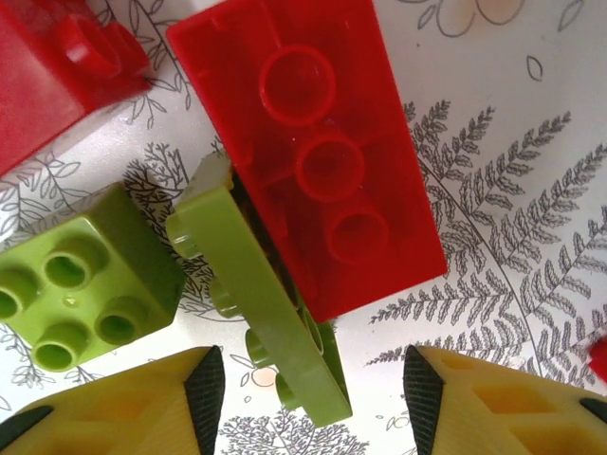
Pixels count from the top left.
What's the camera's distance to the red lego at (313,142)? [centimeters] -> 6.6 centimeters.
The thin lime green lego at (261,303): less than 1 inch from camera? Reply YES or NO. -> NO.
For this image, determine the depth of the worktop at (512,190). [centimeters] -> 10.0 centimeters.
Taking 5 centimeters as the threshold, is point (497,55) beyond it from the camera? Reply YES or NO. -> YES.
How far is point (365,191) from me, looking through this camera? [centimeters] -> 7.3 centimeters.
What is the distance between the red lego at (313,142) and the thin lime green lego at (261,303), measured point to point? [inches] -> 1.2 inches.
